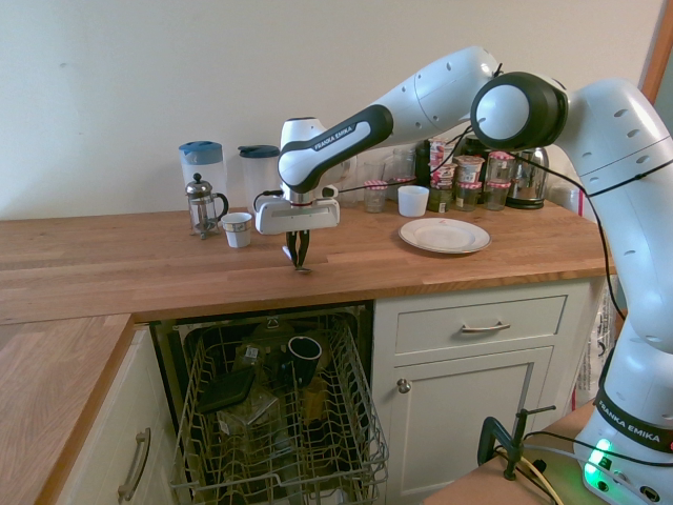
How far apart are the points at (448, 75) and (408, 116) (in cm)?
8.6
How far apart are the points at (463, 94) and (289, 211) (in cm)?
46.7
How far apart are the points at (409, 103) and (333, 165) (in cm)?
16.9
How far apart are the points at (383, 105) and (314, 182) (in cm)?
18.9
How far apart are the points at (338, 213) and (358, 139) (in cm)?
31.1
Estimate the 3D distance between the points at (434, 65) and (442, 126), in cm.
9.5
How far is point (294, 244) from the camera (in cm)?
101.3
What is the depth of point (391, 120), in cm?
69.9
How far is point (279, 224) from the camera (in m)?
0.968
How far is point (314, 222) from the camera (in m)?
1.003
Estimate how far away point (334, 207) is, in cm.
100.4
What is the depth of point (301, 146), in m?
0.780
